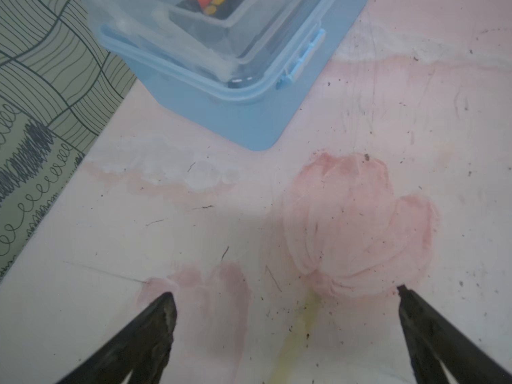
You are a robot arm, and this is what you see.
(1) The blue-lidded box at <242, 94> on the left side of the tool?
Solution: Yes
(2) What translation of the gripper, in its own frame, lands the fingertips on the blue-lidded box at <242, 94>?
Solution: Left 27 millimetres, up 68 millimetres, forward 79 millimetres
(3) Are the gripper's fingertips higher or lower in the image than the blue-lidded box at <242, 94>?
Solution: Lower
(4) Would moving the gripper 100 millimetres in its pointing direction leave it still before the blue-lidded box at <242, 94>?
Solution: No
